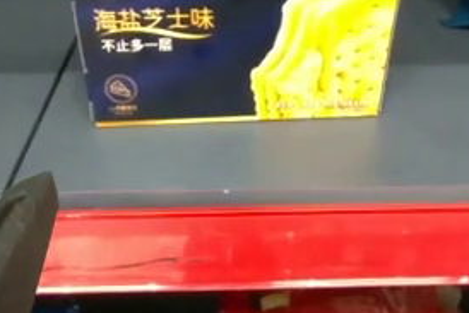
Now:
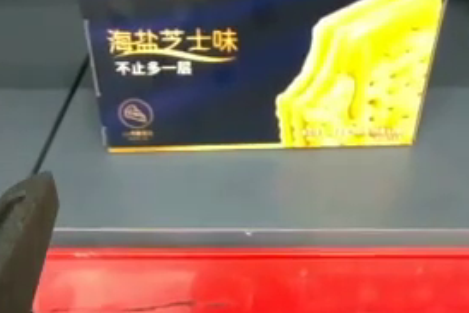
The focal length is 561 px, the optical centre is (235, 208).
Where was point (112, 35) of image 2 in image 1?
[97, 14]
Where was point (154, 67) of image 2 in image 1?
[137, 44]
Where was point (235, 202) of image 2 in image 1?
[214, 167]
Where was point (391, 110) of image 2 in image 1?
[357, 82]
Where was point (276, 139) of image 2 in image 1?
[252, 111]
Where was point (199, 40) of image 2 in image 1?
[178, 18]
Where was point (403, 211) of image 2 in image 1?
[368, 172]
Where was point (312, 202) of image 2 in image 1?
[285, 166]
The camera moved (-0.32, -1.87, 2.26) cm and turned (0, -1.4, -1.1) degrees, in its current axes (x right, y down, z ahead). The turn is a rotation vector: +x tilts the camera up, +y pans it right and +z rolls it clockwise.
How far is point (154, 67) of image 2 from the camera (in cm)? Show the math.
Match in image 1: (137, 44)
Lens distortion: small
Without the rotation = (137, 44) rotated by (0, 1.4, 1.1) degrees = (154, 43)
Parallax in y = 43 − 67 = -24 px
Pixels from centre = 43 − 208 = -165 px
Depth = (focal length × move down − pixels from centre × move ahead) ÷ parallax = (561 × (-1.87) − (-165) × 2.26) ÷ (-24) = (-1049.07 − (-372.9)) ÷ (-24) = -676.17 ÷ (-24) = 28.2 cm
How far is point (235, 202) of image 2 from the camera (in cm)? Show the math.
Match in image 1: (214, 167)
Lens distortion: small
Without the rotation = (214, 167) rotated by (0, 1.4, 1.1) degrees = (229, 167)
Parallax in y = 167 − 202 = -35 px
Pixels from centre = 167 − 208 = -41 px
Depth = (focal length × move down − pixels from centre × move ahead) ÷ parallax = (561 × (-1.87) − (-41) × 2.26) ÷ (-35) = (-1049.07 − (-92.66)) ÷ (-35) = -956.41 ÷ (-35) = 27.3 cm
